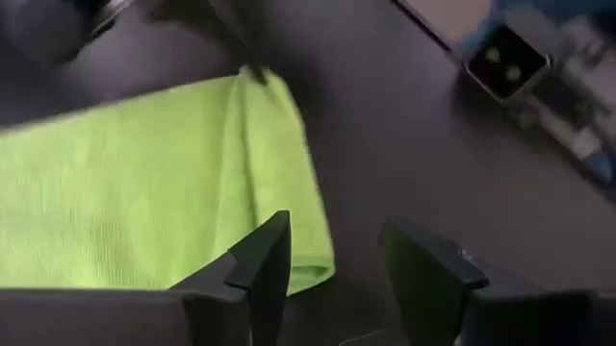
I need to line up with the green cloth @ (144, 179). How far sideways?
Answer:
Left: 12.2 cm.
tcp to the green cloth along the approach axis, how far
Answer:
Roughly 9.9 cm.
